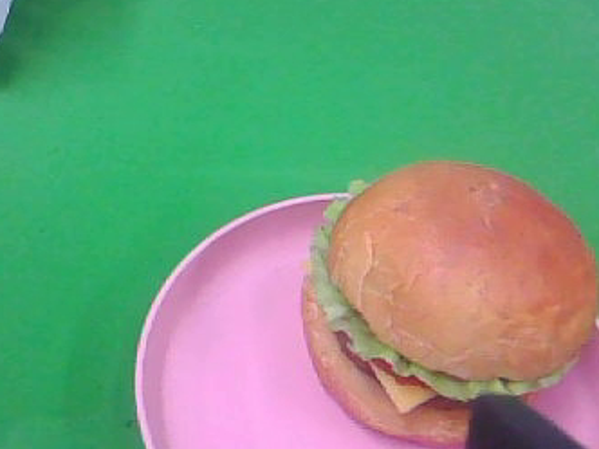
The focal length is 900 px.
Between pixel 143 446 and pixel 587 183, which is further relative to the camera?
pixel 587 183

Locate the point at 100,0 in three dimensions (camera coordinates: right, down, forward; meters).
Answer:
(-0.128, -0.145, 0.572)

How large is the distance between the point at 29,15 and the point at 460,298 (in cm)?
35.5

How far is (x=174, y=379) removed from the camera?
15.36 inches

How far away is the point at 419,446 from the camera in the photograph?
0.387 m

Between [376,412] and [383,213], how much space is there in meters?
0.083

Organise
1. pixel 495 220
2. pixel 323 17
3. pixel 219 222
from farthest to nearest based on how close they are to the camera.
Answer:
pixel 323 17, pixel 219 222, pixel 495 220

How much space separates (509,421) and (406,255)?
23.2cm

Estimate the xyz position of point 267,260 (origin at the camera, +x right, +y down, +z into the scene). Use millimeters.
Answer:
(-15, 18, 439)

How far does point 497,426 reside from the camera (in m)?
0.112

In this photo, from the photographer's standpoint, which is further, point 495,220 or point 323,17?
point 323,17

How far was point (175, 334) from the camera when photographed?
40.2 centimetres

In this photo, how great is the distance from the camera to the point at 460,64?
56.7 cm

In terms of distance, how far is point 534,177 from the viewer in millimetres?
508

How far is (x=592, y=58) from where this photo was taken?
58.2 centimetres

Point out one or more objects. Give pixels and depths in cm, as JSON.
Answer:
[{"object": "burger", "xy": [451, 298], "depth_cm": 33.5}]

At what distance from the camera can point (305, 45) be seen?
563 mm

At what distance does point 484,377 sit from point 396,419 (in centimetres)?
4.7
